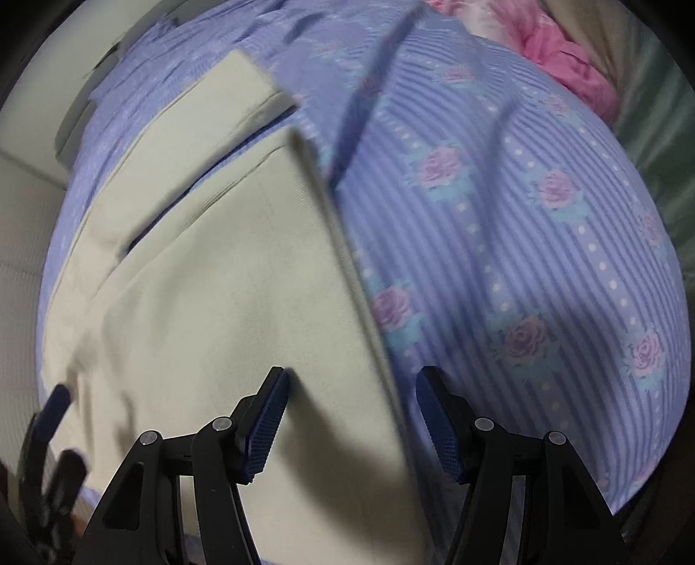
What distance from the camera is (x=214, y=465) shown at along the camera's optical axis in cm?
5.4

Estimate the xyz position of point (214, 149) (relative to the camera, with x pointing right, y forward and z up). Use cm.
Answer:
(-9.0, 13.7, 9.6)

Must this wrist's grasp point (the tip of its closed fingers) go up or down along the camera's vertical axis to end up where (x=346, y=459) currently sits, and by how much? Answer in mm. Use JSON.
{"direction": "down", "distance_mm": 30}

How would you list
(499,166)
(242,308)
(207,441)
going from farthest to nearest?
(242,308) → (499,166) → (207,441)

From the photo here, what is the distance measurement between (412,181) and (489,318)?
62mm

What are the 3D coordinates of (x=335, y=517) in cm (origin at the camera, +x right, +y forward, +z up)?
(-0.8, 9.1, -10.0)

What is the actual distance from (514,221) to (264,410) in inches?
4.53

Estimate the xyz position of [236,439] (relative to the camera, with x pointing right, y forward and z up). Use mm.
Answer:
(-35, 68, -43)

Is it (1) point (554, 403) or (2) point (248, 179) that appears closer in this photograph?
(1) point (554, 403)

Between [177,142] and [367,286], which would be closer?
[367,286]

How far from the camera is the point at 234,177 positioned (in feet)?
0.423

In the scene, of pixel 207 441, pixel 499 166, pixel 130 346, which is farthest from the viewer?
pixel 130 346

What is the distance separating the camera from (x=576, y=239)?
77 millimetres

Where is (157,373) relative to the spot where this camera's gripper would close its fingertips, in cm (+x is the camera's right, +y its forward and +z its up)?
(-12.8, 0.4, -1.2)

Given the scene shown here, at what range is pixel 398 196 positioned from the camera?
10.1cm

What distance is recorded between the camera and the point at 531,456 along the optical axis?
0.056 m

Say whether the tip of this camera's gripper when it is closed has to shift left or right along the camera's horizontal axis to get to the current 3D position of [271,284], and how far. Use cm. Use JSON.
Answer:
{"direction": "left", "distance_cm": 3.8}

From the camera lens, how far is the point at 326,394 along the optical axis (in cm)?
10.2

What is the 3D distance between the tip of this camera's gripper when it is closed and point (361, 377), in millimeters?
31

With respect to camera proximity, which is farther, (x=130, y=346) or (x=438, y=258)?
(x=130, y=346)

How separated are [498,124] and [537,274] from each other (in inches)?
2.85

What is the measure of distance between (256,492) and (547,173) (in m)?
0.205

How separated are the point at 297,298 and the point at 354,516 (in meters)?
0.102

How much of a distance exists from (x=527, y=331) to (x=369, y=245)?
0.071 metres

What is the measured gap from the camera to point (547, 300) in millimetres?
80

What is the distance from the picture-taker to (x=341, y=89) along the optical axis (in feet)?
0.390

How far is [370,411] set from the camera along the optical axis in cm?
9.6
